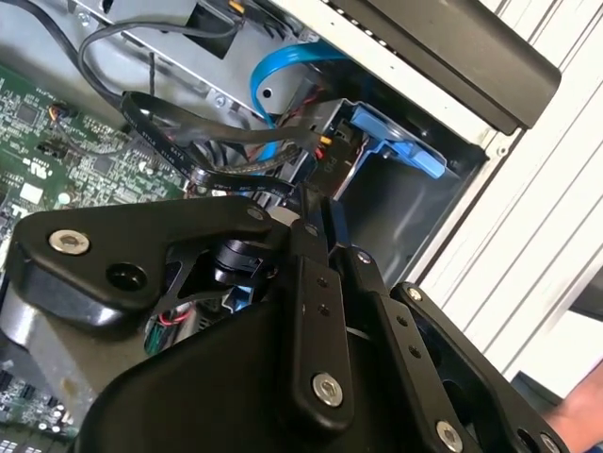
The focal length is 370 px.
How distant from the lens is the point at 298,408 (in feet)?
0.202

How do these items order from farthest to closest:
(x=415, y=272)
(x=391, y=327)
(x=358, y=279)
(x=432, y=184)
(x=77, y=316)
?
1. (x=432, y=184)
2. (x=415, y=272)
3. (x=358, y=279)
4. (x=391, y=327)
5. (x=77, y=316)

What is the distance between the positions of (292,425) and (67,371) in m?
0.040

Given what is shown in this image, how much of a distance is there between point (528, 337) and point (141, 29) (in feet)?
1.521

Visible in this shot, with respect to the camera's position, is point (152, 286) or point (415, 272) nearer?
point (152, 286)

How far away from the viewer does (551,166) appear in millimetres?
355

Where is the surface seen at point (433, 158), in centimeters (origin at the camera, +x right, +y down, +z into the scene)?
(6.0, -3.0, 16.8)

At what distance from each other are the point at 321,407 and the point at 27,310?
0.184ft

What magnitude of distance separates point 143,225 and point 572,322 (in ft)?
1.954

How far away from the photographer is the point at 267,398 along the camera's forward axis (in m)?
0.067

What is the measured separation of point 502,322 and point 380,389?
0.386 meters

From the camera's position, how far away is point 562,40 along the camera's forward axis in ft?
1.053

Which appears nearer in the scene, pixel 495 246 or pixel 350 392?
pixel 350 392

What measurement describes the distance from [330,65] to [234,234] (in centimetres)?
10.3

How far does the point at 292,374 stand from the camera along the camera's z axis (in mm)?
66

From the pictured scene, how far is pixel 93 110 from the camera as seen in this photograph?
0.277 m

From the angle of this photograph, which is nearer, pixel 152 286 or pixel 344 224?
pixel 152 286

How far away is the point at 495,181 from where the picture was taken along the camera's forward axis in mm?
355

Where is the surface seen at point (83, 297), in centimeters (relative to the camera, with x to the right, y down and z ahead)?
(-3.8, 1.3, 6.5)

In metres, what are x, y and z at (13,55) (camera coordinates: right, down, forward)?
(-0.204, -0.121, 0.263)

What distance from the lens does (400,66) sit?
0.477 feet

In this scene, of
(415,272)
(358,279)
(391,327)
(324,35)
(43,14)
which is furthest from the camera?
(43,14)

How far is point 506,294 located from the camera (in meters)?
0.392
